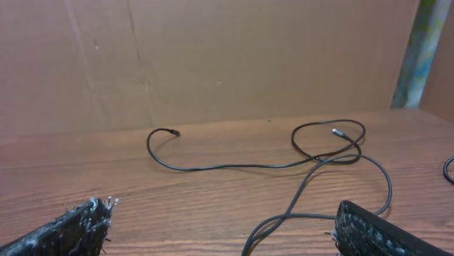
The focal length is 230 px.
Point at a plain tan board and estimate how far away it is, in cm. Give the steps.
Position in the image: (265, 59)
Endpoints: (143, 62), (401, 62)
Apparent span = 401 - 143 = 258 px
Actual span ~ 66.5 cm
Distance from the camera = focal length * actual span / apparent span = 230 * 66.5 / 258 = 59.3 cm
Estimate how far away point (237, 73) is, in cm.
59.5
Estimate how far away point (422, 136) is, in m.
0.498
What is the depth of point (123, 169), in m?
0.461
